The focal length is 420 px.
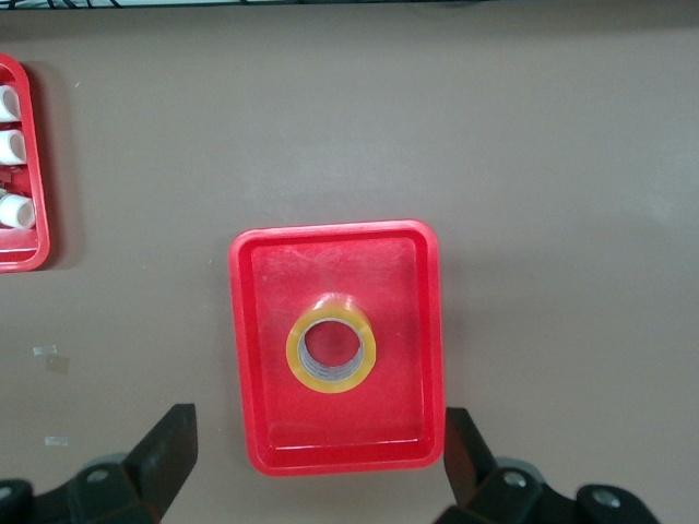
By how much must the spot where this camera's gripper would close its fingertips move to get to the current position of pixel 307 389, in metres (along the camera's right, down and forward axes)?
(-0.051, 0.113, 0.418)

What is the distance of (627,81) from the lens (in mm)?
540

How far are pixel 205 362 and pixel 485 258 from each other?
40.5cm

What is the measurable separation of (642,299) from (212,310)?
1.920ft

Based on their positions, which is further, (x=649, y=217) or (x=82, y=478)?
(x=649, y=217)

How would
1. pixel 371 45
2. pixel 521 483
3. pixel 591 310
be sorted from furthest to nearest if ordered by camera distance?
pixel 591 310 > pixel 371 45 > pixel 521 483

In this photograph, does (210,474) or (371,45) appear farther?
(210,474)

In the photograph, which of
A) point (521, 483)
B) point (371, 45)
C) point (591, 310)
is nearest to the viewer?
point (521, 483)

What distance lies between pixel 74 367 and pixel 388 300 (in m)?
0.441

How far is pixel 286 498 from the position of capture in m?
0.600

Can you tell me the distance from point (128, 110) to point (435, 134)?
15.66 inches

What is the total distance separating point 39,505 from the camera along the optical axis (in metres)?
0.103

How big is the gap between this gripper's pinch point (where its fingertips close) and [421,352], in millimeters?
429

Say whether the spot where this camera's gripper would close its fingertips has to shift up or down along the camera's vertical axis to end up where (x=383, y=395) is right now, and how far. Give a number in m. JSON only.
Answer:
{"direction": "down", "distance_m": 0.122}

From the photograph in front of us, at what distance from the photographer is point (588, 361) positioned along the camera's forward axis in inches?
22.84

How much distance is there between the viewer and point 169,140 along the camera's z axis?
546mm

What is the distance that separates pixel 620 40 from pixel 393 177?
33.7 centimetres

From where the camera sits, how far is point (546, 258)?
1.852ft

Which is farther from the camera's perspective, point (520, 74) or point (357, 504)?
point (357, 504)

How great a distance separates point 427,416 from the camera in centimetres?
57.8

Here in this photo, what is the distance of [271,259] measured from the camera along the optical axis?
0.562m

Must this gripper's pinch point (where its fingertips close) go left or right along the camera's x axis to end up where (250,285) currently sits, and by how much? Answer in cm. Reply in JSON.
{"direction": "left", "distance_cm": 12.3}

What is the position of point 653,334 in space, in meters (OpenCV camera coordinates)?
(0.415, 0.098, 0.577)

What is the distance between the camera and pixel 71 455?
1.937 ft

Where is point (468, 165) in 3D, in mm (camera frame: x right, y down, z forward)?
(151, -129, 551)

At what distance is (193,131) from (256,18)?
16.3 centimetres

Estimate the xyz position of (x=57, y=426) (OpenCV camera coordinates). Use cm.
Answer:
(-41.3, 22.8, 58.6)
